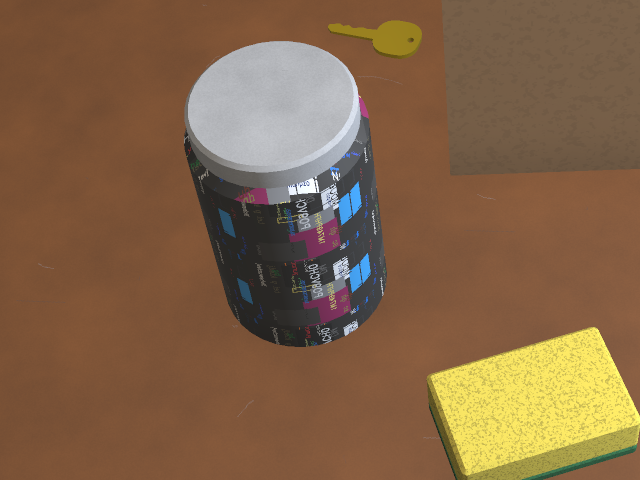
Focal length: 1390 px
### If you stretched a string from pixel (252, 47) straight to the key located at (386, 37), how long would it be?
~8.1 inches

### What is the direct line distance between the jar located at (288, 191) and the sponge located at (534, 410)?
~6.1 inches

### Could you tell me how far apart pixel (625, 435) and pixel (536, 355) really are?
~2.2 inches

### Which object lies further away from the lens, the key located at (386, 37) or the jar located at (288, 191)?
the key

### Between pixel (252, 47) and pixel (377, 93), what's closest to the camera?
pixel (252, 47)

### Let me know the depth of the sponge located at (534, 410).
~25.2 inches

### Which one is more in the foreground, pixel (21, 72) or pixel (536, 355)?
pixel (536, 355)

